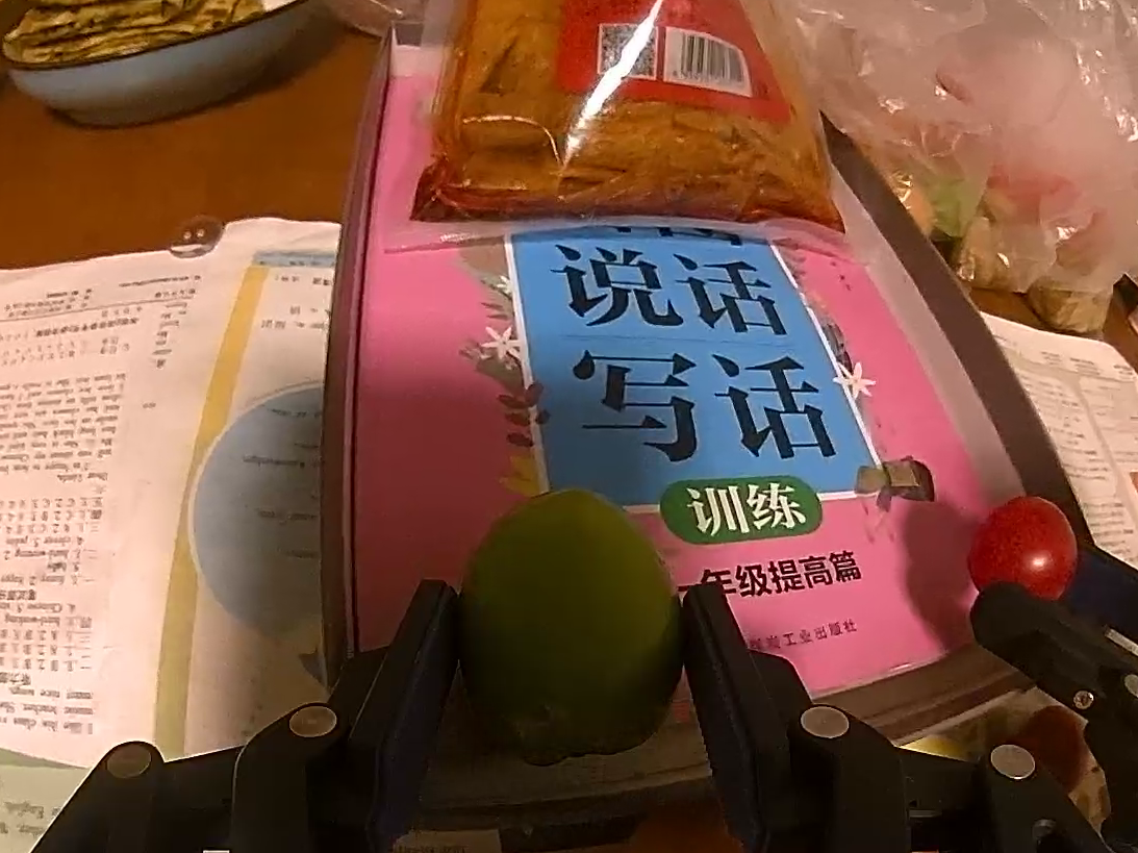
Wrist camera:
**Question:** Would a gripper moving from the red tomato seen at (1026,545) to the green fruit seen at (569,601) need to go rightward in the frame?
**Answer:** no

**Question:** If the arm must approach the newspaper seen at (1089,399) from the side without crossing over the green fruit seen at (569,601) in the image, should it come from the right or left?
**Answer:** right

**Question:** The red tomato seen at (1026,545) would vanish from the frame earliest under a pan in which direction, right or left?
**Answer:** left

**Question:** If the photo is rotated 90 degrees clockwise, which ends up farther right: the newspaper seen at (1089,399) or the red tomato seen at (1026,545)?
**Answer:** the newspaper

